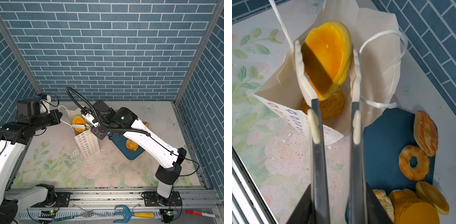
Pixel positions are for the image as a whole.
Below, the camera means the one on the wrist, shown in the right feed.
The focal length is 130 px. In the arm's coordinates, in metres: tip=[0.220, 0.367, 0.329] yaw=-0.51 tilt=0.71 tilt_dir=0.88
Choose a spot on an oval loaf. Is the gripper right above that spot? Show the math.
Oval loaf: pixel (425, 133)
Spot straight below the gripper: (335, 189)
Error right in the picture: about 0.336 m
Error up in the picture: about 0.071 m
Picture right, in the arm's axes = (cos(yaw), sin(yaw)) = (cos(-0.51), sin(-0.51)) = (0.873, -0.488)
Picture up, in the arm's axes = (-sin(yaw), cos(yaw)) = (0.488, 0.873)
Move = error right * picture right + error up * picture up = 0.336 * (0.873, -0.488) + 0.071 * (0.488, 0.873) = (0.328, -0.102) m
Target = tip + move = (0.220, 0.367) + (0.328, -0.102) = (0.548, 0.265) m
Distance to move = sqrt(0.328^2 + (-0.102)^2) = 0.343 m
Lined up (within 0.02 m)? 0.343 >= 0.02, so no
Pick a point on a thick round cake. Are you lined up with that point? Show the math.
Thick round cake: pixel (326, 56)
Spot straight below the gripper: (335, 189)
Error right in the picture: about -0.006 m
Error up in the picture: about 0.116 m
Picture right, in the arm's axes = (cos(yaw), sin(yaw)) = (cos(-0.51), sin(-0.51)) = (0.873, -0.488)
Picture up, in the arm's axes = (-sin(yaw), cos(yaw)) = (0.488, 0.873)
Move = error right * picture right + error up * picture up = -0.006 * (0.873, -0.488) + 0.116 * (0.488, 0.873) = (0.051, 0.104) m
Target = tip + move = (0.220, 0.367) + (0.051, 0.104) = (0.271, 0.471) m
Distance to move = sqrt(0.051^2 + 0.104^2) = 0.116 m
Lined up (within 0.02 m)? 0.116 >= 0.02, so no
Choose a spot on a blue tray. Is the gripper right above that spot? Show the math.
Blue tray: pixel (384, 155)
Spot straight below the gripper: (335, 189)
Error right in the picture: about 0.217 m
Error up in the picture: about 0.007 m
Picture right, in the arm's axes = (cos(yaw), sin(yaw)) = (cos(-0.51), sin(-0.51)) = (0.873, -0.488)
Picture up, in the arm's axes = (-sin(yaw), cos(yaw)) = (0.488, 0.873)
Move = error right * picture right + error up * picture up = 0.217 * (0.873, -0.488) + 0.007 * (0.488, 0.873) = (0.193, -0.100) m
Target = tip + move = (0.220, 0.367) + (0.193, -0.100) = (0.413, 0.267) m
Distance to move = sqrt(0.193^2 + (-0.100)^2) = 0.217 m
Lined up (within 0.02 m)? 0.217 >= 0.02, so no
